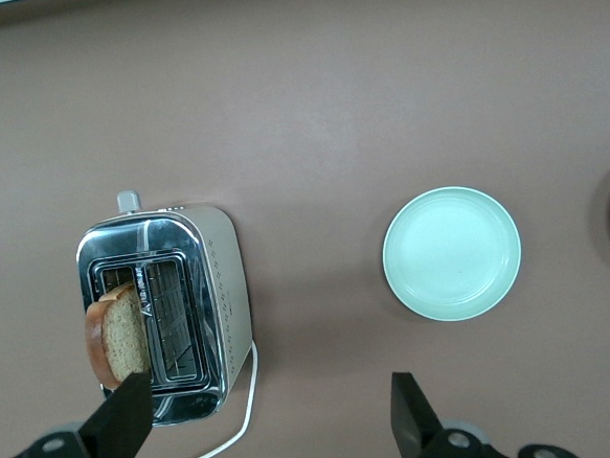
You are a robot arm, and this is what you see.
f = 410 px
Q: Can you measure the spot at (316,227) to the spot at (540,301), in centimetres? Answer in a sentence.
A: The Euclidean distance from the spot at (316,227) to the spot at (540,301) measures 35.7 cm.
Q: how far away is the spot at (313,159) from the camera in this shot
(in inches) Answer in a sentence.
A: The camera sees the spot at (313,159) at a depth of 23.9 in.
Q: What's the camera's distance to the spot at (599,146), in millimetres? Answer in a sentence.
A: The z-distance from the camera to the spot at (599,146) is 586 mm.
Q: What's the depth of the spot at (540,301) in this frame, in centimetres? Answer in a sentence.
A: The spot at (540,301) is at a depth of 61.4 cm.
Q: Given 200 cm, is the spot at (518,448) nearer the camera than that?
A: yes
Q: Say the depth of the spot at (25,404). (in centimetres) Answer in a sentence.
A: From where the picture was taken, the spot at (25,404) is about 67.5 cm away.
